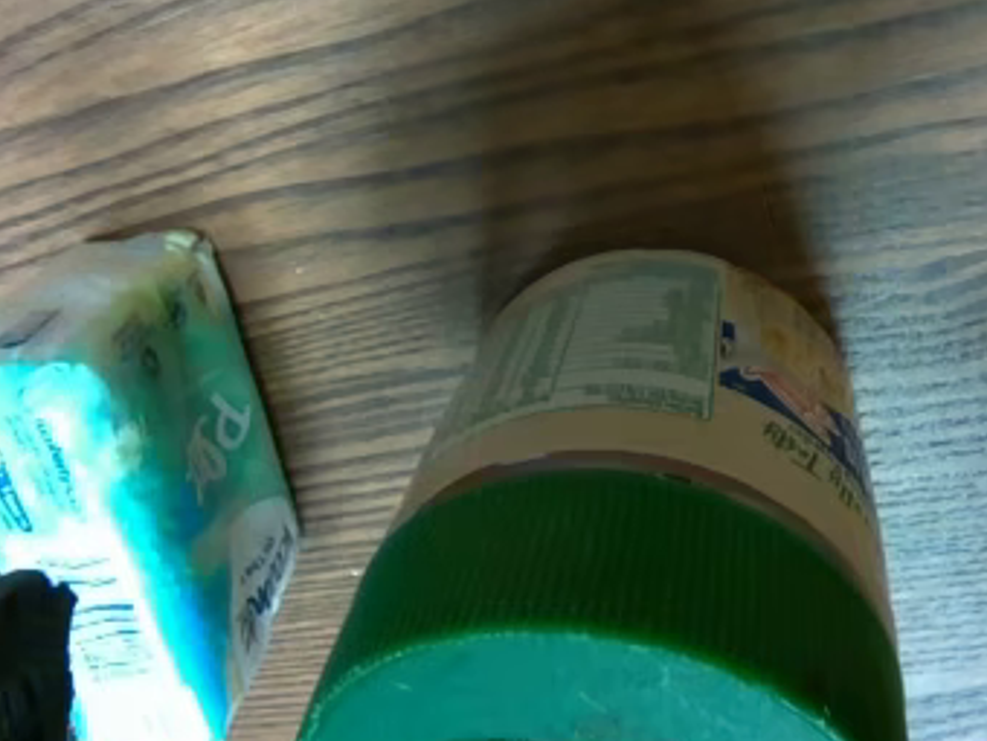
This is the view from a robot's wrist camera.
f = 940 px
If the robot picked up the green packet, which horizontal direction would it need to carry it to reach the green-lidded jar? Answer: right
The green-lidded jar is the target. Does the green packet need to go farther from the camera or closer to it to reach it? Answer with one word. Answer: closer
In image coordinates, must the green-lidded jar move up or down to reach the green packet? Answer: up
